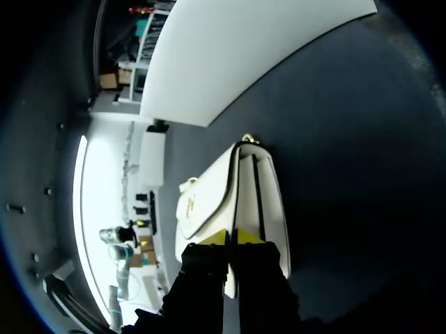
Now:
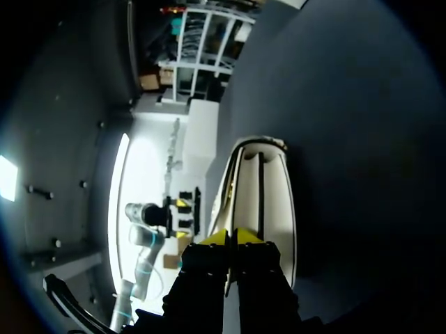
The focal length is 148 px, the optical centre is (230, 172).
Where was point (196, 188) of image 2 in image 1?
[151, 191]
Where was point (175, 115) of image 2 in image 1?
[131, 116]
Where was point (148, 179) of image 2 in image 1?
[106, 182]
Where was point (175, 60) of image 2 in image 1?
[134, 61]
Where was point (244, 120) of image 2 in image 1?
[176, 179]
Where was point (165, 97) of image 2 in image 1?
[122, 96]
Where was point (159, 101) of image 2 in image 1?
[116, 100]
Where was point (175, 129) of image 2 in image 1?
[130, 132]
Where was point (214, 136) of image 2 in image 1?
[162, 166]
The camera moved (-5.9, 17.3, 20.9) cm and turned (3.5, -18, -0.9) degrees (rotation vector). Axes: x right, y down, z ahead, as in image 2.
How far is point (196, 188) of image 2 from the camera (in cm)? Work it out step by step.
In image 1: (151, 191)
Lens distortion: too large to triangulate
Estimated depth ~ 196.8 cm
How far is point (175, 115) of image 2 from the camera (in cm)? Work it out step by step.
In image 1: (131, 116)
Lens distortion: too large to triangulate
Estimated depth ~ 318.4 cm
